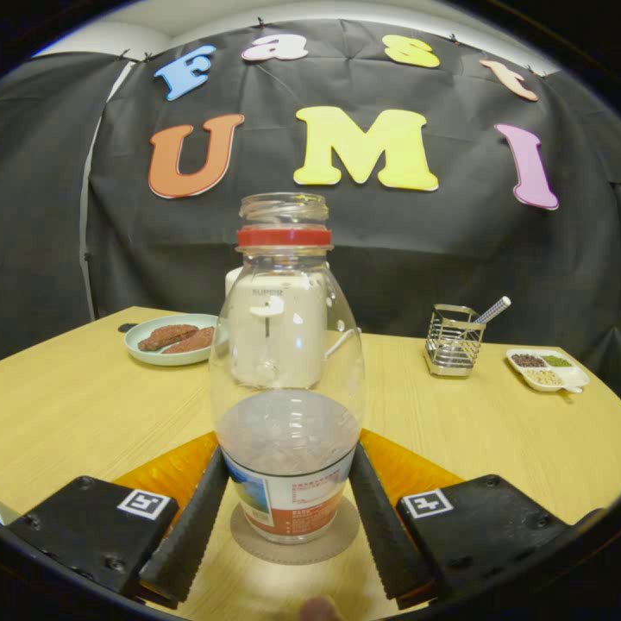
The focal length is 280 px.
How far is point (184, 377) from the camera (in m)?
0.385
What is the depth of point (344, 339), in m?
0.097
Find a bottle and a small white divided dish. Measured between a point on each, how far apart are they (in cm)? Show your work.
Bottle: at (289, 398), depth ~ 9.1 cm
Small white divided dish: at (139, 333), depth ~ 50.7 cm
Gap in the image plane ~ 29.5 cm
Depth gap = 50.7 - 9.1 = 41.6 cm
Distance = sqrt(gap in the image plane**2 + depth gap**2) = sqrt(29.5**2 + 41.6**2) = 51.0 cm
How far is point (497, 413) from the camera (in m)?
0.265
